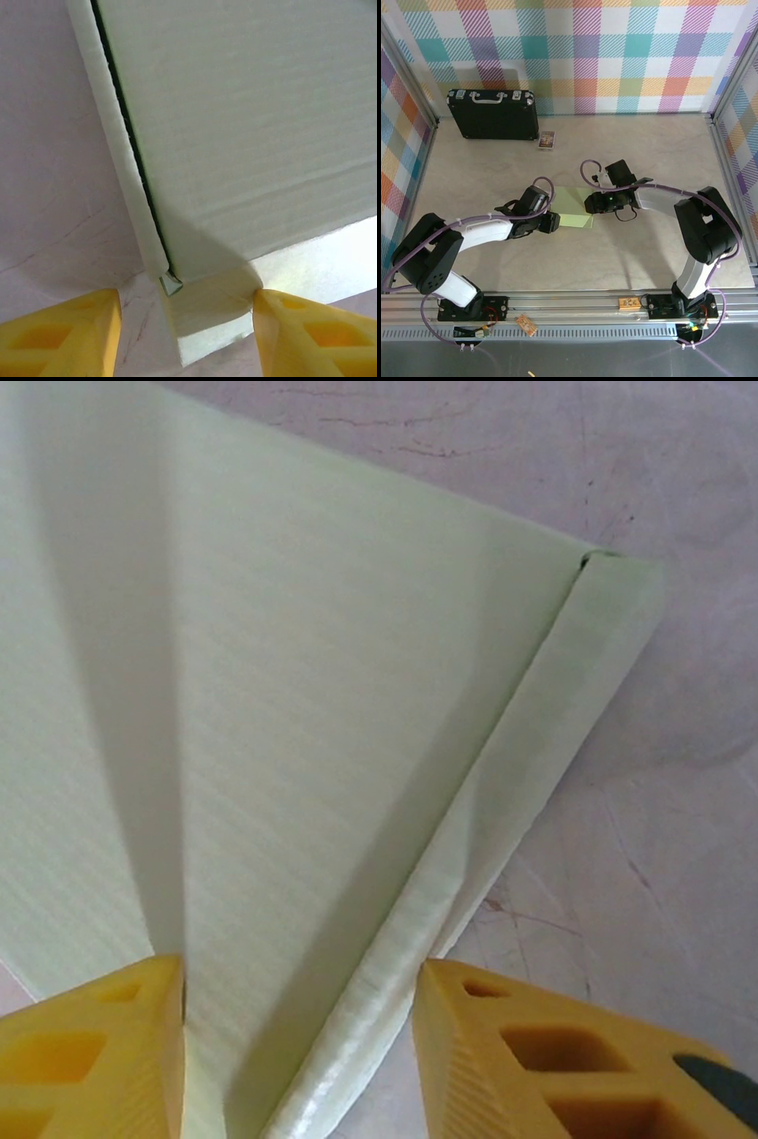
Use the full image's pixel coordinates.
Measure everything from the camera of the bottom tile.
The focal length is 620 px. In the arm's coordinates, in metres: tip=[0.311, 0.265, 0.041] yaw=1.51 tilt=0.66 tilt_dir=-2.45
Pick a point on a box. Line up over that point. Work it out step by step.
Box: at (190, 697)
Spot straight below the gripper: (302, 996)
Error right in the image ≈ -0.009 m
Error up in the image ≈ 0.045 m
Image right, in the arm's axes = (cos(yaw), sin(yaw)) = (cos(1.51), sin(1.51)) = (0.061, 0.998)
Image up, in the arm's axes = (-sin(yaw), cos(yaw)) = (-0.998, 0.061)
Move = error right × image right + error up × image up = -0.009 × (0.061, 0.998) + 0.045 × (-0.998, 0.061) = (-0.045, -0.006) m
New position = tip + move = (0.311, 0.265) + (-0.045, -0.006) = (0.266, 0.259) m
Distance to move = √((-0.045)² + (-0.006)²) = 0.045 m
Lined up before moving (within 0.02 m)? 0.045 ≥ 0.02, so no
